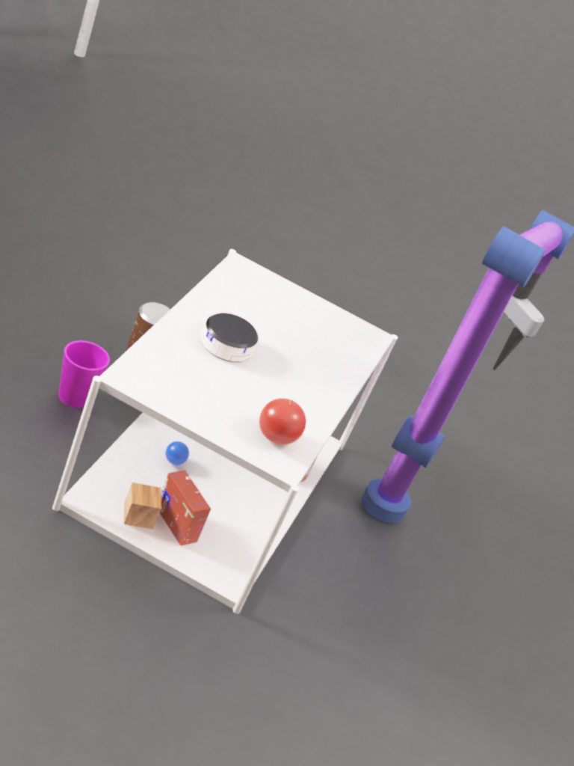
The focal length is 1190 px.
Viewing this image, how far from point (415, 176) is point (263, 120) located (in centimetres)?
43.6

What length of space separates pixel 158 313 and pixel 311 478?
39.4cm

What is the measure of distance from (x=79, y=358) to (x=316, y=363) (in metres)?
0.420

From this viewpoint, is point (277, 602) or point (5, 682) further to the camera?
point (277, 602)

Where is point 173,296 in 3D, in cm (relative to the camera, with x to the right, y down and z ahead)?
(-22.6, -17.2, 236.9)

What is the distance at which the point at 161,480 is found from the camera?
1923 mm

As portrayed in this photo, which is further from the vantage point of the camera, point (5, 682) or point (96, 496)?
point (96, 496)

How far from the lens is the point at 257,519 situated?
6.330ft

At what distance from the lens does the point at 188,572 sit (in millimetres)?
1787

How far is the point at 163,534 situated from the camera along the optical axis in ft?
6.006

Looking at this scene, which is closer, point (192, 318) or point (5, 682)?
point (5, 682)

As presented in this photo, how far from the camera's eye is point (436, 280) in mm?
2795

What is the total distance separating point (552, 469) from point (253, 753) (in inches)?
39.56

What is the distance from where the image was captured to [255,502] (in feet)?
6.431

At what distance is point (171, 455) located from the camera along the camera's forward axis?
193.9 centimetres

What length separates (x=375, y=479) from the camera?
2.083m

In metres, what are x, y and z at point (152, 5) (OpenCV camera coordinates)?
(-0.398, -1.112, 3.516)
